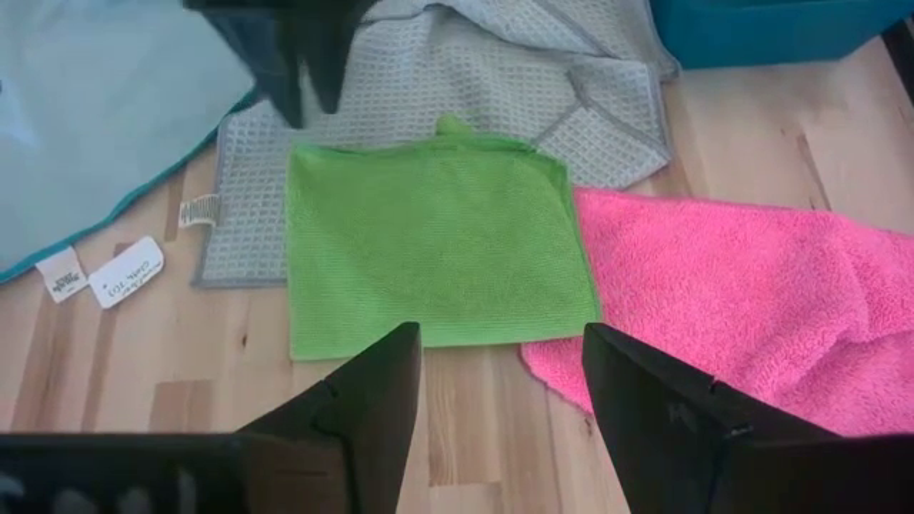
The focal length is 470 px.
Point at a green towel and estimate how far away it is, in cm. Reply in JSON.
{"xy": [434, 244], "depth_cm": 30.6}
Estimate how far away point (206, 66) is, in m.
0.37
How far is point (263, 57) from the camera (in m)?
0.24
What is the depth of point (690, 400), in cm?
6.7
